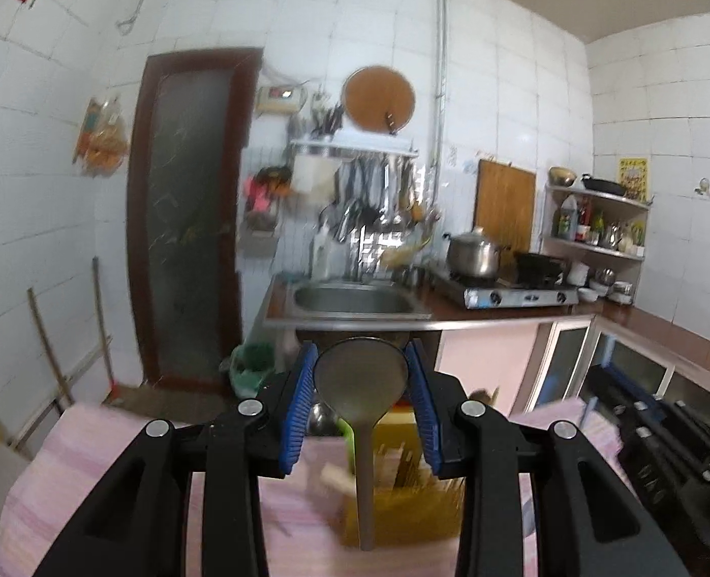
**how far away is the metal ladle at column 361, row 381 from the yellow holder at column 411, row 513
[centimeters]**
Looks like 24.9 cm.

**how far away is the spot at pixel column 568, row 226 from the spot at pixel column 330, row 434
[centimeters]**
Looks like 172.8 cm.

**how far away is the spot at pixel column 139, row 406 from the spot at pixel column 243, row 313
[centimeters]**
Looks like 86.4 cm.

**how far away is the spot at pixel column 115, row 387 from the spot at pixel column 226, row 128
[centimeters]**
Looks like 163.9 cm.

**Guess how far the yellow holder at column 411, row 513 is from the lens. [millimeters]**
Approximately 261 mm.

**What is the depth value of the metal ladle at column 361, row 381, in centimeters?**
I'd estimate 11.9 cm.

